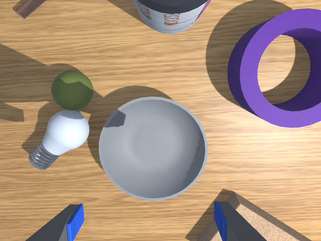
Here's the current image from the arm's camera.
**Order the ball at (72, 90) and the bowl at (153, 149) by distance to the camera: which is closest?**
The ball.

**Next, the distance between the ball at (72, 90) and the bowl at (153, 149).**
Roughly 11.3 cm.

**Please tell me the depth of the spot at (214, 179) as seen from the camera.**
Roughly 30.3 cm.

**Which is closer to the camera if you compare the bulb at (60, 138) and the spot at (135, 139)?**
The bulb at (60, 138).

**Which one is more distant from the lens: the spot at (196, 197) or the spot at (307, 117)?**
The spot at (196, 197).

**How far into the scene is the spot at (85, 31), counting from the camera?**
Roughly 26.9 cm.

